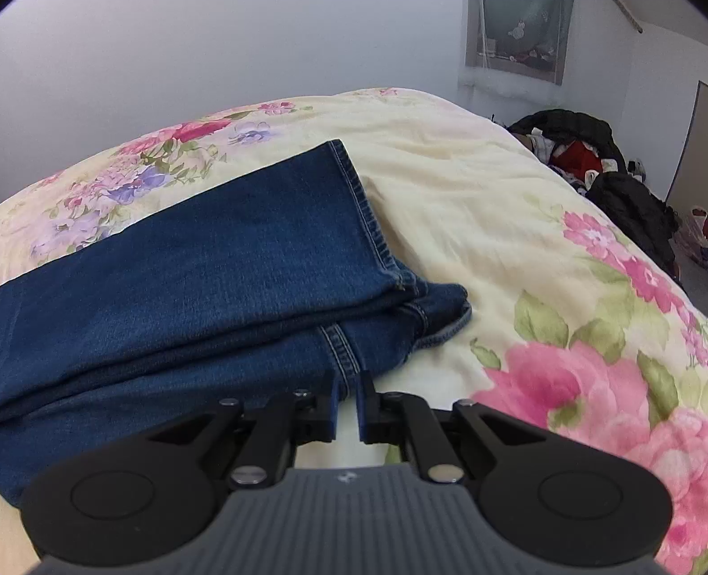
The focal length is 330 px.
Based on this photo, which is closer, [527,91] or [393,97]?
[393,97]

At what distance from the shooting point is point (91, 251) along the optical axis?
0.890 ft

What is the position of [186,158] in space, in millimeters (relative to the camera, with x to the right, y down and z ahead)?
(-247, -193, 428)

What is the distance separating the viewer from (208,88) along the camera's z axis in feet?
4.300

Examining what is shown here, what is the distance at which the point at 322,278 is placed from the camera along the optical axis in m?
0.209

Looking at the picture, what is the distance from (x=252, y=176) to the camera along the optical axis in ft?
0.955

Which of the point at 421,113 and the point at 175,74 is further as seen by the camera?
the point at 175,74

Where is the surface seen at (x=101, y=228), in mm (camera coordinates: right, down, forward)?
(-311, -76, 325)

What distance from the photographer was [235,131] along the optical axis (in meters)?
0.473

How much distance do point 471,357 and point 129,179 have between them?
51.3 cm

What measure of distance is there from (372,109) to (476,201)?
0.322m

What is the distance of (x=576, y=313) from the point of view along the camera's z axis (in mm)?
200

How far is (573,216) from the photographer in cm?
27.0

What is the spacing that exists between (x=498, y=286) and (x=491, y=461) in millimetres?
195

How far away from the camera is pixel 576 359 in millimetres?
182

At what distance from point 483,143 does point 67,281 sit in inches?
21.20

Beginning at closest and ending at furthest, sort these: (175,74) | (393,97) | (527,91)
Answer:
(393,97)
(175,74)
(527,91)

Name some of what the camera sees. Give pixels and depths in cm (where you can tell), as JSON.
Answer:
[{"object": "jeans", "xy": [209, 275], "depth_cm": 21.6}, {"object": "bedspread", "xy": [508, 221], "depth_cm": 27.0}, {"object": "window", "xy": [518, 33]}]
